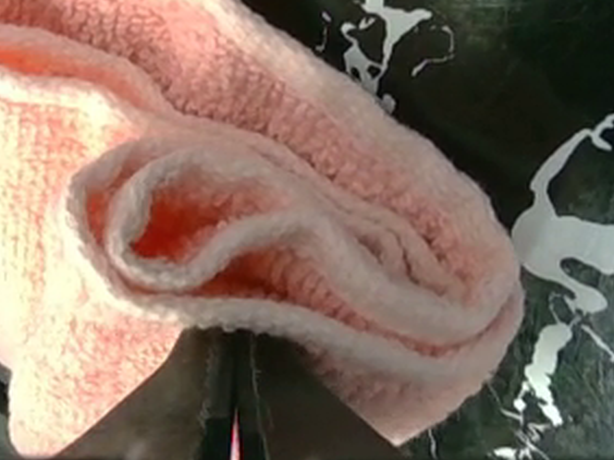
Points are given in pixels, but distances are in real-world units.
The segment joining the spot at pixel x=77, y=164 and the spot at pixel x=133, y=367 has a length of 3 cm.
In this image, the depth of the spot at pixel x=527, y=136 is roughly 11 cm.
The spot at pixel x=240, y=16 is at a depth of 12 cm.
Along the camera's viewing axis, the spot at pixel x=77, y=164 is 13 cm out.
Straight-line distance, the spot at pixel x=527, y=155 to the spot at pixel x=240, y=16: 4 cm.
